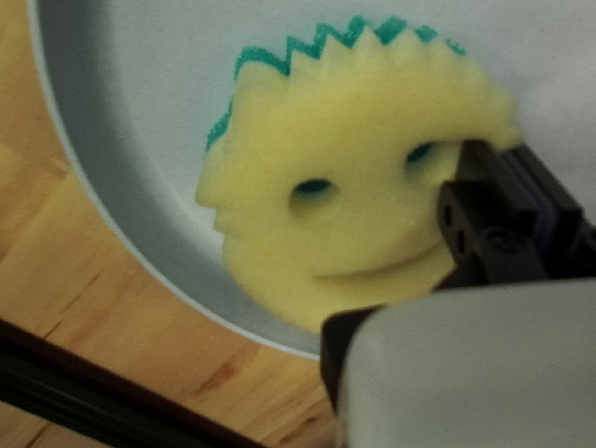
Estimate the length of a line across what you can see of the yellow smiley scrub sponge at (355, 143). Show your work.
Physical size ≈ 10.2 cm
Edge pixels: (266, 308), (418, 28)
Size in the image = √((418 - 266)² + (308 - 28)²) = 319 px
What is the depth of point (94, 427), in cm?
22.6
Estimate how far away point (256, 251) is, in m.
0.16
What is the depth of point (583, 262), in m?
0.11
